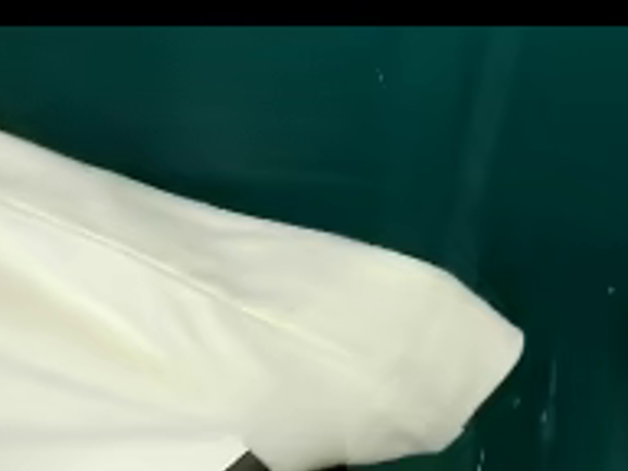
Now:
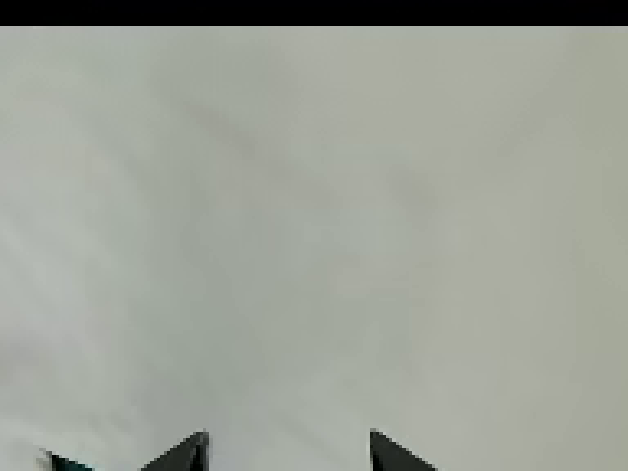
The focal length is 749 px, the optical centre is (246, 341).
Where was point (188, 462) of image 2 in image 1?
on the gripper
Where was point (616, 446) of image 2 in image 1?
out of view
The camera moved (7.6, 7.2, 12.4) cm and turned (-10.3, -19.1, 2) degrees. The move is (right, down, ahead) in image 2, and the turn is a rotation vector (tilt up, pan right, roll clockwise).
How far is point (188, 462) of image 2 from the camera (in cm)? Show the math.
Match in image 1: it moves with the camera, so can't triangulate
Depth ~ 14.8 cm
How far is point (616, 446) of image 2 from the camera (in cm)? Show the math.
Match in image 1: out of view, so can't triangulate
Depth ~ 27.1 cm
